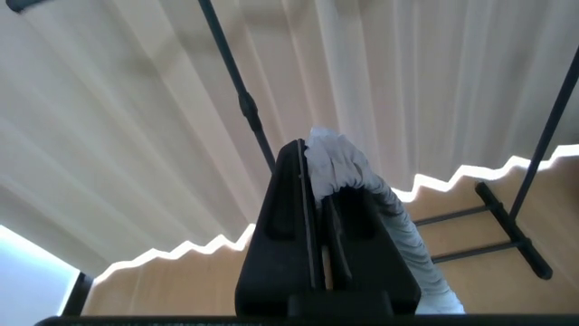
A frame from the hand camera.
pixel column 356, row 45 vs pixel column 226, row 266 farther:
Pixel column 226, row 266.
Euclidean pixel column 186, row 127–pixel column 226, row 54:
47.1 centimeters.
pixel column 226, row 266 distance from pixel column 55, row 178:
75.2 centimeters.
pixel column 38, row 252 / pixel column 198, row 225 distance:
73.1 centimeters.
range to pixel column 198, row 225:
130.0 centimeters.
